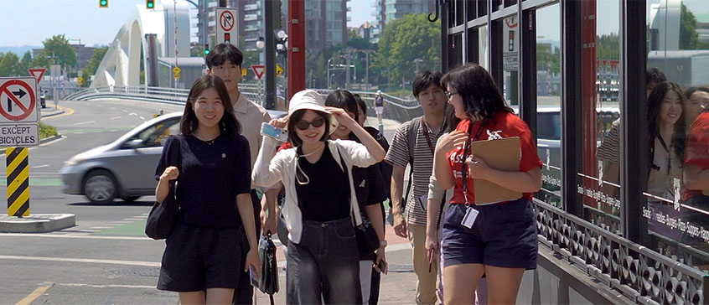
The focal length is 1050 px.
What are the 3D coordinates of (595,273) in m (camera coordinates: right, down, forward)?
(1.43, 0.72, 6.26)

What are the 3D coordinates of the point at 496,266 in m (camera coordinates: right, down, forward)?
(0.74, 0.60, 5.48)

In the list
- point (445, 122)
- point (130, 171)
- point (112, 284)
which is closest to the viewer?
point (445, 122)

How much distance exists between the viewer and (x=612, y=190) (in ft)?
20.4

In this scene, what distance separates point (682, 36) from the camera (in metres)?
5.13

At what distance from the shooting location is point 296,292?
5469 mm

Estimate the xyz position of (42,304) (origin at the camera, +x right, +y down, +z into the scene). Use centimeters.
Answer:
(-264, 129, 891)

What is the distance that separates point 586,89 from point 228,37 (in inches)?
709

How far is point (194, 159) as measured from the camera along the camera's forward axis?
566 centimetres

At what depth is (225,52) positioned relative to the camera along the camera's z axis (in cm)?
687

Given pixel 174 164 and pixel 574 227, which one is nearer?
pixel 174 164

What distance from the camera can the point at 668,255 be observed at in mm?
5301

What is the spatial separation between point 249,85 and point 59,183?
4598cm

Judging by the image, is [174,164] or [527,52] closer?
[174,164]

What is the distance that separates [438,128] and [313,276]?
2.17 metres

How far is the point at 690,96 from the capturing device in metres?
5.05

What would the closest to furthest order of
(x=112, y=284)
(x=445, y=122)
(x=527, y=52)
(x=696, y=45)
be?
1. (x=696, y=45)
2. (x=445, y=122)
3. (x=527, y=52)
4. (x=112, y=284)

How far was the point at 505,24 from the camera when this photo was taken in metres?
8.98

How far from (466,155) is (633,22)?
3.79 ft

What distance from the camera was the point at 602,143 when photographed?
6.46 m

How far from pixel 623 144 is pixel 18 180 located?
1058cm

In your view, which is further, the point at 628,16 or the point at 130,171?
the point at 130,171

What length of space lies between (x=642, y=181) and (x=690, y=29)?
945mm
